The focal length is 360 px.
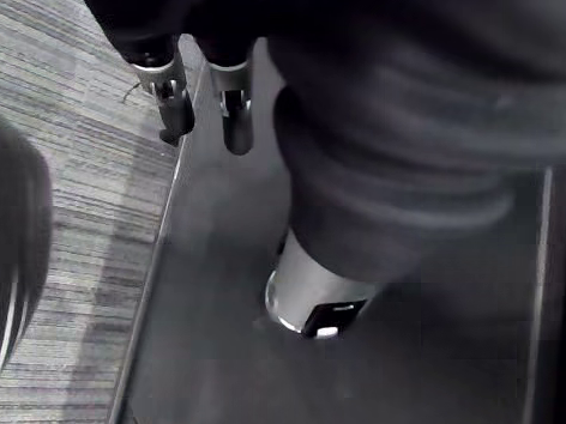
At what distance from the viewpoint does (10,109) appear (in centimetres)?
48.7

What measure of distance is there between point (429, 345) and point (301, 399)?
3.25 inches

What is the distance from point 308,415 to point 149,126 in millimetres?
535

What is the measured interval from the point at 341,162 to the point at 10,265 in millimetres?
117

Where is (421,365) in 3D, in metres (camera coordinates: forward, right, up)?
(0.131, 0.049, -0.054)

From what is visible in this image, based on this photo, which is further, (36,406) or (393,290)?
(36,406)

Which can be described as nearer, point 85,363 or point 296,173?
point 296,173

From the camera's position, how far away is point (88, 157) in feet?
1.783

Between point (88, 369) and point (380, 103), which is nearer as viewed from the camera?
point (380, 103)

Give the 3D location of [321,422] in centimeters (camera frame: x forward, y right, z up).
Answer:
(16.9, 1.7, -9.5)

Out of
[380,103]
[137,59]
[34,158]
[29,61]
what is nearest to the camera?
[380,103]

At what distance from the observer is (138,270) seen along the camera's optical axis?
594 millimetres

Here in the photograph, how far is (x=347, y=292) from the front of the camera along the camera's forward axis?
0.106 m

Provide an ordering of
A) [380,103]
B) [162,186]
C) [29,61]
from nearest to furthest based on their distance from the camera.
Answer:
[380,103] < [29,61] < [162,186]

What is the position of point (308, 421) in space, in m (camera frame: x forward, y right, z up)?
(0.176, 0.012, -0.099)

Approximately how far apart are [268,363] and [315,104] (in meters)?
0.188

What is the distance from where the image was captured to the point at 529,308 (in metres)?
0.108

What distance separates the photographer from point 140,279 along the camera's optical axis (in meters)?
0.598

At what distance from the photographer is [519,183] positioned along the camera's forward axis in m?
0.116

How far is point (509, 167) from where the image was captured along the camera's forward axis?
6.4cm

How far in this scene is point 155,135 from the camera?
1.972 ft

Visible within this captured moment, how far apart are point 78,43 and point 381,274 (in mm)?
610

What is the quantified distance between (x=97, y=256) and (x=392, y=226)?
575 millimetres
